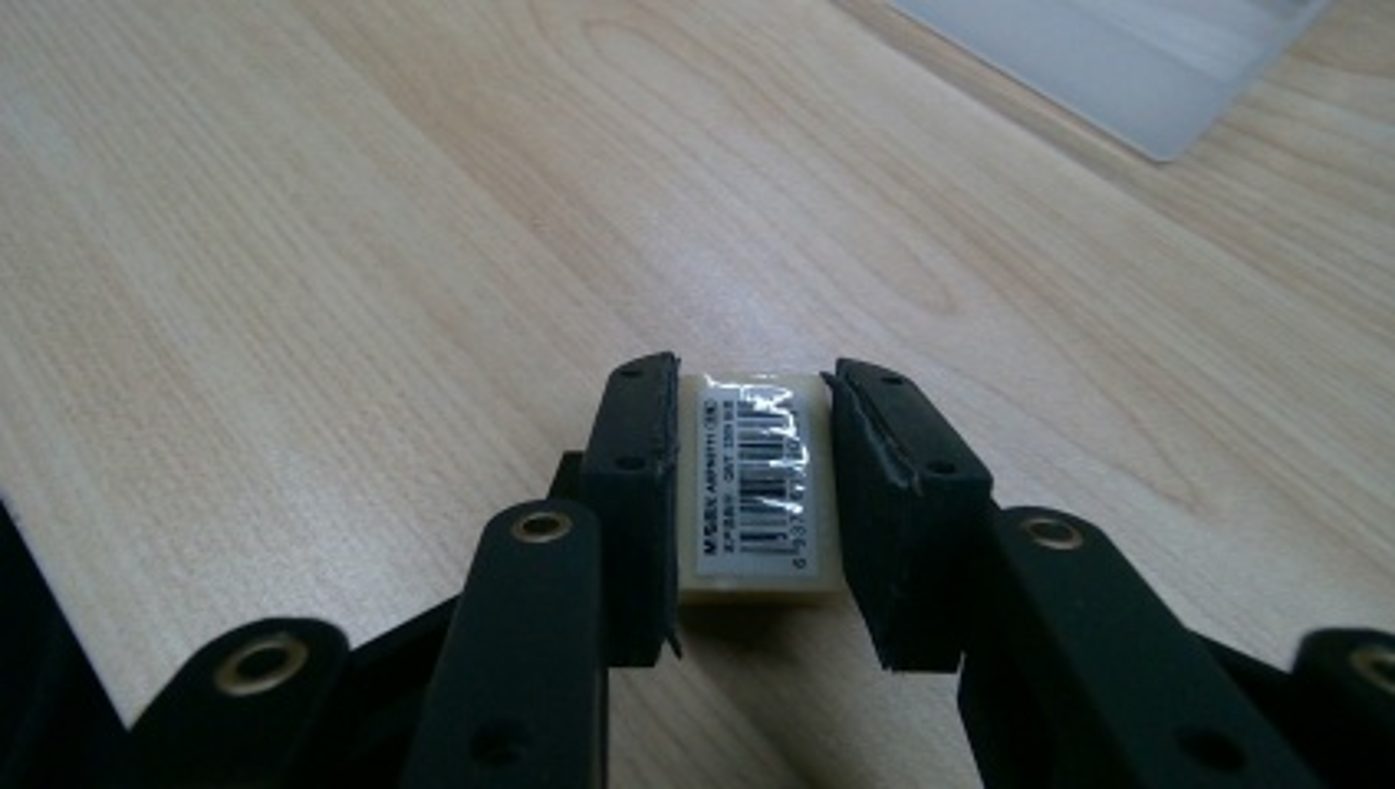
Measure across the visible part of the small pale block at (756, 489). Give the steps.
Actual size ≈ 2.8 cm
Opposite edges: (753, 377), (760, 591)
Size in pixels = √((760 - 753)² + (591 - 377)²) = 214 px
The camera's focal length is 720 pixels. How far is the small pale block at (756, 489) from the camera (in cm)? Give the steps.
Depth = focal length · actual size / size in pixels = 720 · 2.8 / 214 = 9.4 cm
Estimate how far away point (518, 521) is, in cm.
7.1
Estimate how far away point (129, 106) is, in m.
0.15
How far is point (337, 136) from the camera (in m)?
0.15
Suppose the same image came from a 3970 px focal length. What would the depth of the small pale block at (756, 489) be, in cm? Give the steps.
Depth = focal length · actual size / size in pixels = 3970 · 2.8 / 214 = 51.9 cm
